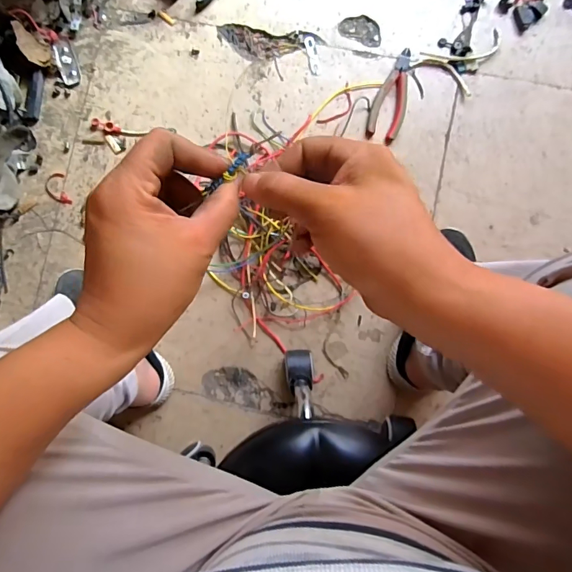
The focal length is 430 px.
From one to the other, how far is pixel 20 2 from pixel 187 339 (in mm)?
622

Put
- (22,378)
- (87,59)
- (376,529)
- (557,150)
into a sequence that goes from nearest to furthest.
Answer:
(22,378), (376,529), (87,59), (557,150)

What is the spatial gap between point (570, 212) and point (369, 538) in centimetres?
60.0

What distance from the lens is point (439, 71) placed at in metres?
0.685

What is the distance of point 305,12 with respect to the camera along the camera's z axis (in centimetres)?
67.1

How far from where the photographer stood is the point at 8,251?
2.176ft

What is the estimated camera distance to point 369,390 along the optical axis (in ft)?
2.317

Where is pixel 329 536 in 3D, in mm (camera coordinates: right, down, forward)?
(28, 176, 338)

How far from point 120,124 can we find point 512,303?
645 mm

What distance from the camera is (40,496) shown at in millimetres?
286

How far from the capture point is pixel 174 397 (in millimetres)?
689

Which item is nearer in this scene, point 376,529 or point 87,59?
point 376,529

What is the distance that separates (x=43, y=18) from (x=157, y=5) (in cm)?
19.4

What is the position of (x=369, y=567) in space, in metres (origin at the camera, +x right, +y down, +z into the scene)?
(0.041, 0.144, 0.249)

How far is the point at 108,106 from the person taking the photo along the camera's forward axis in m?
0.656

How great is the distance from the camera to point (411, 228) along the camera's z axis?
213 millimetres

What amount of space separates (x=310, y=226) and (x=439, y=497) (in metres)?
0.287

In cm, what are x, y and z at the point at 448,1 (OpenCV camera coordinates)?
(26.1, -46.2, 68.2)

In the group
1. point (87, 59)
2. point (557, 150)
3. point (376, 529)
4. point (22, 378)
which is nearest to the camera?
point (22, 378)

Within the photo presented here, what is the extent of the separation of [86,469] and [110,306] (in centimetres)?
17.3

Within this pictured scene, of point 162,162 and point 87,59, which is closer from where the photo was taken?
point 162,162

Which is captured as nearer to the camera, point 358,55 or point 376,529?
point 376,529

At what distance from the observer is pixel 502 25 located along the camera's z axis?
2.247 feet
